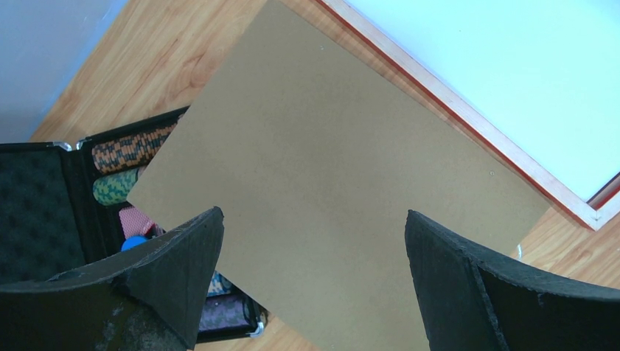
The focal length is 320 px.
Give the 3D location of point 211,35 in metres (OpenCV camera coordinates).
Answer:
(-0.132, -0.187, 0.427)

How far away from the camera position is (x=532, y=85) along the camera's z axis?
35.1 cm

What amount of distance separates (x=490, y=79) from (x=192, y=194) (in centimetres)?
37.6

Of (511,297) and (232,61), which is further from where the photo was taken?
(232,61)

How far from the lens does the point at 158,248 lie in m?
0.095

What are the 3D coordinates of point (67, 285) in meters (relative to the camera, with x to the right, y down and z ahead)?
(-0.048, 0.022, 0.063)

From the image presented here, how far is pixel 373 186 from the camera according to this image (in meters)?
0.373

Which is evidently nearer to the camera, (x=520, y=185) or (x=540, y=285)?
(x=540, y=285)

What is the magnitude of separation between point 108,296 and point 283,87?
339 millimetres

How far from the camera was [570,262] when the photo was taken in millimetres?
351

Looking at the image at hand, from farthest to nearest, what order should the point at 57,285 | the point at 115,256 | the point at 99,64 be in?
the point at 99,64, the point at 115,256, the point at 57,285

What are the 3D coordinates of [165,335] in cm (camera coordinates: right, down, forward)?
(-4.3, 4.7, 9.3)

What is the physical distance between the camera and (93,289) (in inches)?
2.48

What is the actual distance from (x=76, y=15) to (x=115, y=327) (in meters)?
0.507

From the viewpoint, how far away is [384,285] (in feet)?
1.225

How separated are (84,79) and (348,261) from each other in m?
0.459

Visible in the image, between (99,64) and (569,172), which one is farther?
(99,64)

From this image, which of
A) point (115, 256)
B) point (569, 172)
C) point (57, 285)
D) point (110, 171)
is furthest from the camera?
point (110, 171)

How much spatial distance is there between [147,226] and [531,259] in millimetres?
486

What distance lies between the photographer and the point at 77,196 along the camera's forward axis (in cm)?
43.1

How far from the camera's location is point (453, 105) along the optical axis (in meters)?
0.357

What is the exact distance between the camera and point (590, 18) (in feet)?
1.109

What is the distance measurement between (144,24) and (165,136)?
0.173 m
